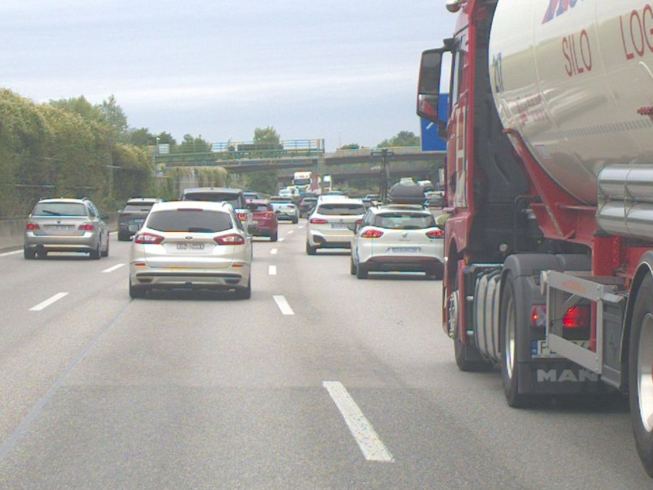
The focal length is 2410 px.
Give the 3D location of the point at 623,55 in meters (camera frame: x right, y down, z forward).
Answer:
(1.65, -1.04, 13.46)

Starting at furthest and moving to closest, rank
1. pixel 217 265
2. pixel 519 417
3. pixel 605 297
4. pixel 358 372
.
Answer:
pixel 217 265 > pixel 358 372 > pixel 519 417 > pixel 605 297

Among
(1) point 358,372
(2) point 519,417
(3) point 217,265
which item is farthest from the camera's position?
(3) point 217,265

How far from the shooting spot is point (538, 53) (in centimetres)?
1682

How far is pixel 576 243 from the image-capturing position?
19.5 meters

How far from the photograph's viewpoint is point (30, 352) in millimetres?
23168

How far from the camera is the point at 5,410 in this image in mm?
16907

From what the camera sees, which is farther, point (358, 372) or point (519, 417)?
point (358, 372)

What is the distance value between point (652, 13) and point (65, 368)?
9887 millimetres

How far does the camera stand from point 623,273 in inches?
637

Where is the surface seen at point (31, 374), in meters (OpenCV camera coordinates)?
(-2.47, 1.08, 20.09)

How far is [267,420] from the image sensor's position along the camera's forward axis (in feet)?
54.0

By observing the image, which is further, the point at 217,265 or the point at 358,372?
the point at 217,265

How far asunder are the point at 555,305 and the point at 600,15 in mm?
2519

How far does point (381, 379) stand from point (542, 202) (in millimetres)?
2089

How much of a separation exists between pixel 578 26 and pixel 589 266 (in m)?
1.96

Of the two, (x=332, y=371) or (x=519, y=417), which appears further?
(x=332, y=371)

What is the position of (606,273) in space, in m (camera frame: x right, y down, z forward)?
(1.86, 0.18, 16.12)

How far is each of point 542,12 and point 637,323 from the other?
9.56 ft

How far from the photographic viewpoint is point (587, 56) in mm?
14545

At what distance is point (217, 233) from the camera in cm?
3435

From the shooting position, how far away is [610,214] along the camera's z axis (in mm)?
16880

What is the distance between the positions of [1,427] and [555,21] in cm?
455
